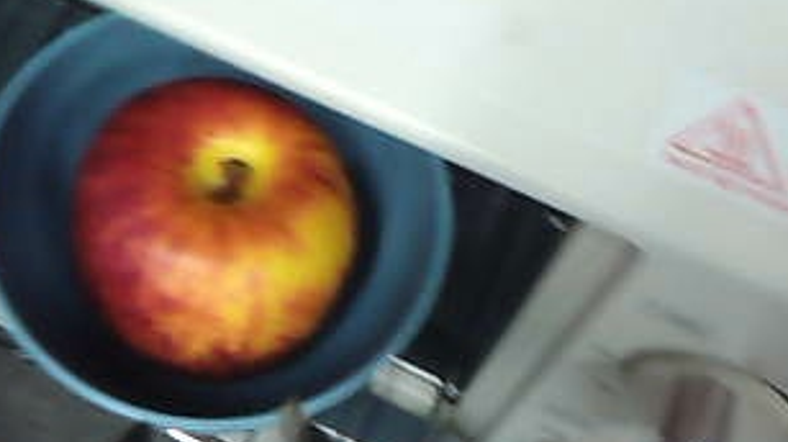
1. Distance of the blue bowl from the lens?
I'd say 30.6 cm.
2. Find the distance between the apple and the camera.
Roughly 27.6 cm from the viewpoint.
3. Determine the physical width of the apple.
About 6.9 cm, judging by the image.
